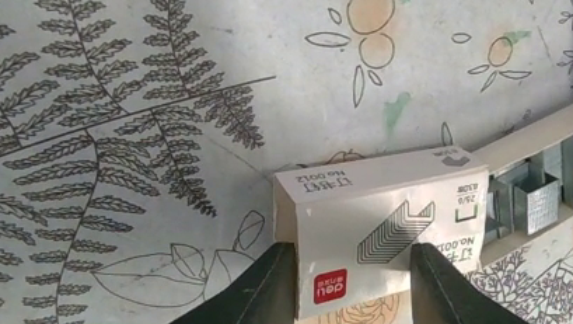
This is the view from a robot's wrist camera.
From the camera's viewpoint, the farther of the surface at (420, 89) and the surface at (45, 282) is the surface at (420, 89).
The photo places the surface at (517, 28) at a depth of 16 centimetres.
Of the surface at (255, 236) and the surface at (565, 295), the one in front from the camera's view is the surface at (255, 236).
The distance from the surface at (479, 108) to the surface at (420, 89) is 2 centimetres.
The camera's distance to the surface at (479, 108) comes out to 16 centimetres.
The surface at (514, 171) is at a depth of 16 centimetres.
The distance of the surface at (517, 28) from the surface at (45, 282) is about 13 centimetres.
